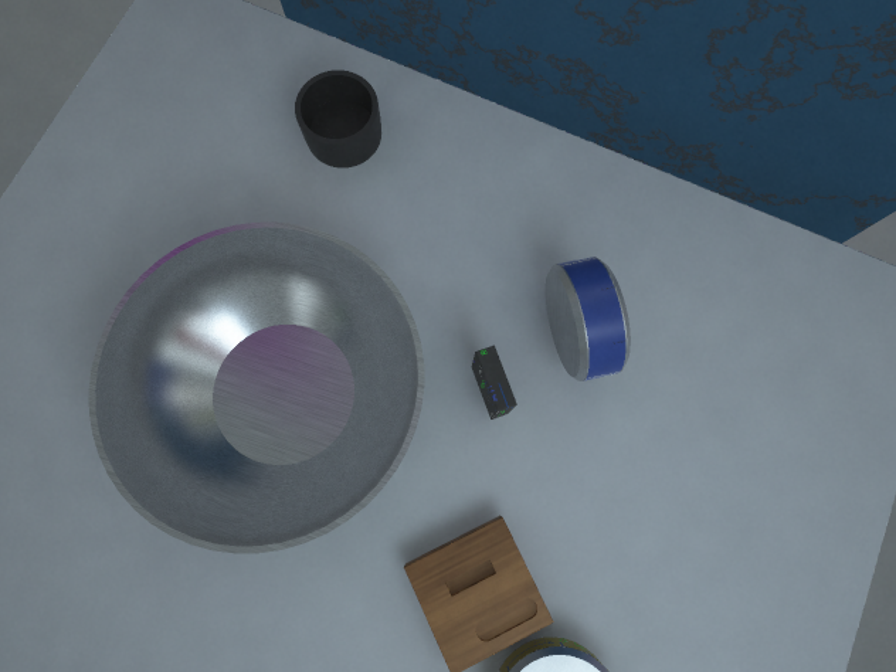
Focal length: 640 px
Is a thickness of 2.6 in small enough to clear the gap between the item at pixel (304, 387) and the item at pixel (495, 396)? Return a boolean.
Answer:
False
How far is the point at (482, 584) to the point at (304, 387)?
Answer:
7.5 in.
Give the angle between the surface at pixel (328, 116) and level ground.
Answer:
1 degree.
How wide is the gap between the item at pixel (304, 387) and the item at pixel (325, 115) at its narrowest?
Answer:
3.4 in.
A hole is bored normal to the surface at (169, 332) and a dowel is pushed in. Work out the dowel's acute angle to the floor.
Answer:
40 degrees.
